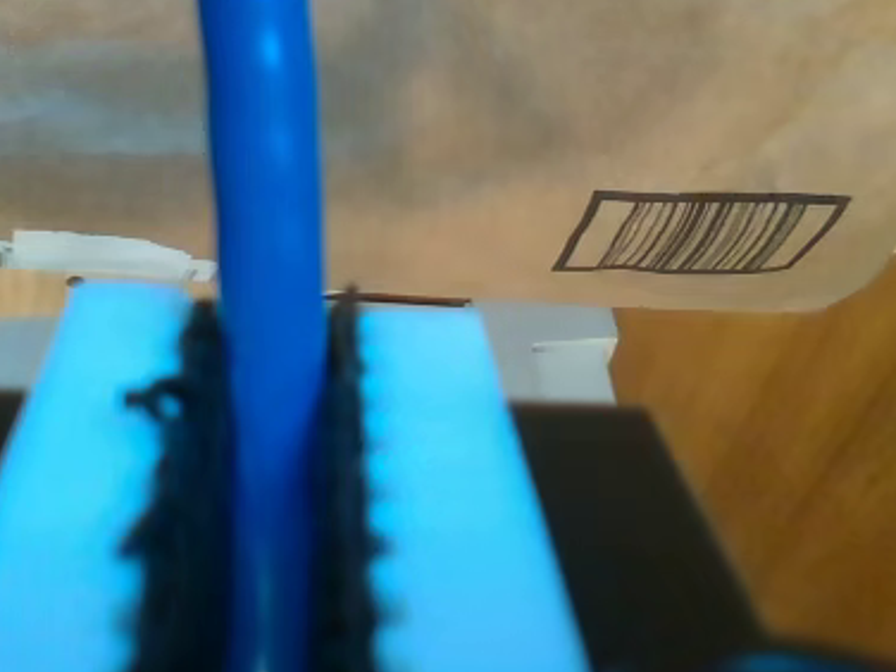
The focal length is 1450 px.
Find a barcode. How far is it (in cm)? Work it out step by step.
Location: (699, 229)
Edges: (573, 232), (826, 235)
Span in the image = √((826 − 573)² + (235 − 232)²) = 253 px
Physical span ≈ 7.1 cm
Distance from the camera = focal length × physical span / span in the image = 1450 × 7.1 / 253 = 40.7 cm
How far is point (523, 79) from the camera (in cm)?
35.8
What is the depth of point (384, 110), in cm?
36.0
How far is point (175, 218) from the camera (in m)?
0.373
